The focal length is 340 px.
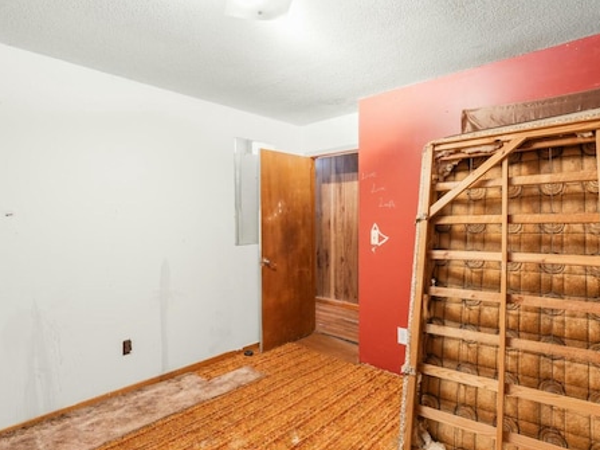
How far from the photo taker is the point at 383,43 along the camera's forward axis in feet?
6.85

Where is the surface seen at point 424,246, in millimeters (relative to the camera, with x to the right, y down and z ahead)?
(698, 117, 1873)

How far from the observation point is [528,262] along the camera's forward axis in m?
1.67

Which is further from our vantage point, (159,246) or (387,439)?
(159,246)

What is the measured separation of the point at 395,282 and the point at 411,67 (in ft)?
5.49

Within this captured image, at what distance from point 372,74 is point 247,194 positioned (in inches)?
67.0

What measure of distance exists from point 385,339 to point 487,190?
1626 mm

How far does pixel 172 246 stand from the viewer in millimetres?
2994

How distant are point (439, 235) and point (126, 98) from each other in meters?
2.54

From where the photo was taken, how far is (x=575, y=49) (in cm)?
202

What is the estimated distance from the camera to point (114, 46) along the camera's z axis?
2.17 m

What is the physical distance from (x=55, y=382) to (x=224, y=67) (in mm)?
2490

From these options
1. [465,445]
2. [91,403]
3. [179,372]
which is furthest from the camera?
[179,372]

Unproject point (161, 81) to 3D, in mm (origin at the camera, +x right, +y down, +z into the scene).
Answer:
(-1109, -1161, 2751)

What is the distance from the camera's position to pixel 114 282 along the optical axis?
267 centimetres

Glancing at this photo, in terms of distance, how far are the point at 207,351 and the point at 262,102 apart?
2.41 meters

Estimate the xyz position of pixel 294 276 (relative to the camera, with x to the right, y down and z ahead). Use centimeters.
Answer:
(-5, 57, 381)

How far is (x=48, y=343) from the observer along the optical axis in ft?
7.76

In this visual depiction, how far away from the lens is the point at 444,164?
6.50 feet

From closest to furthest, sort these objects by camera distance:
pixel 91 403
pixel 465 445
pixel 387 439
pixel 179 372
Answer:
pixel 465 445
pixel 387 439
pixel 91 403
pixel 179 372

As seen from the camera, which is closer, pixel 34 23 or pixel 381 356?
pixel 34 23

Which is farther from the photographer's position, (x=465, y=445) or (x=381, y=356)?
(x=381, y=356)

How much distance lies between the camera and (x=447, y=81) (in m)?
2.54
